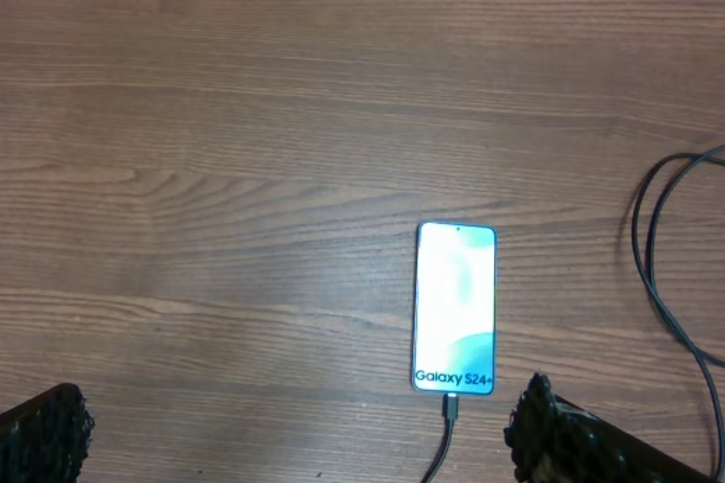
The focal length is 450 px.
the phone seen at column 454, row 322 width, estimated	7.5 cm
